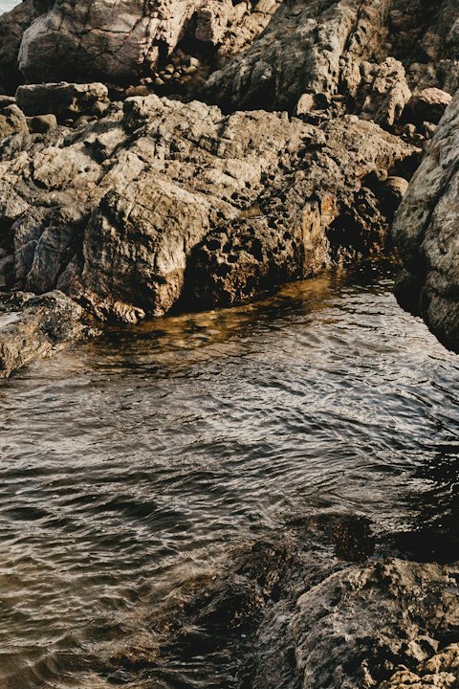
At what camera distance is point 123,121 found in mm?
20275

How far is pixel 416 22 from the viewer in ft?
89.7

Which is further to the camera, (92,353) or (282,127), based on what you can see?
(282,127)

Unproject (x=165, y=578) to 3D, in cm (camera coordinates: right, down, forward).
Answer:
(-56, 215, 900)

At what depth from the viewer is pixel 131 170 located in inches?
716

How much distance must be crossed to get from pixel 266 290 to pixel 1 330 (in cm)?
503

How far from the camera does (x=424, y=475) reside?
10.6 meters

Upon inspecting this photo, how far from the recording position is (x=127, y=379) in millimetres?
13805

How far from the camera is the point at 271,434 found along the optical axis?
11.8 metres

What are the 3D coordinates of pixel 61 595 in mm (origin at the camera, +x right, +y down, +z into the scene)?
(-1484, 2222, 8825)

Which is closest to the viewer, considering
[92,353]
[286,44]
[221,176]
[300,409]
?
[300,409]

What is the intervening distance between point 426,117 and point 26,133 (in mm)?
10813

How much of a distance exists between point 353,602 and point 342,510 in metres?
3.10

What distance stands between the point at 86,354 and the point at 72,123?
15147 millimetres

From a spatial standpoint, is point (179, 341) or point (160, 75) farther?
point (160, 75)

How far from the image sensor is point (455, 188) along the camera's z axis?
10806mm

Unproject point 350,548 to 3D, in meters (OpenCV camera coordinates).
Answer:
(1.21, 1.97, 9.14)

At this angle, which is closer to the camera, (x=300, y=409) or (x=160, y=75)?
(x=300, y=409)

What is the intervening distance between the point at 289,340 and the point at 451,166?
15.5 feet

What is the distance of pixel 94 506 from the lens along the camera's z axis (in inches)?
406

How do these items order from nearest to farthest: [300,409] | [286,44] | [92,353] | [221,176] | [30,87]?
[300,409] → [92,353] → [221,176] → [286,44] → [30,87]

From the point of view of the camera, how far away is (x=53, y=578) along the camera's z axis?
9.08 m

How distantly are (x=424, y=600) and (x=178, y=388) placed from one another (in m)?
7.22
